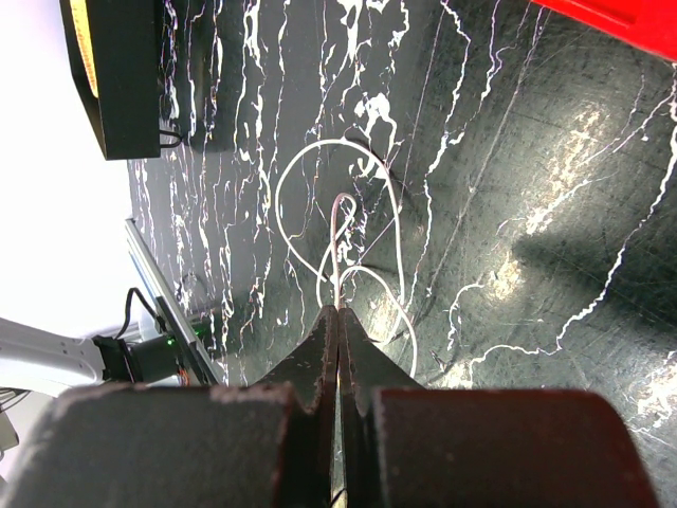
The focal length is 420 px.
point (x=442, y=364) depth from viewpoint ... 19.8 centimeters.
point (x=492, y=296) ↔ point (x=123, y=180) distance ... 72.5 centimeters.
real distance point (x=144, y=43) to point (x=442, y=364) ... 35.8 centimeters.
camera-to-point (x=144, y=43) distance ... 35.5 centimeters.
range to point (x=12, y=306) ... 76.4 centimeters.
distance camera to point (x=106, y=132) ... 37.9 centimeters.
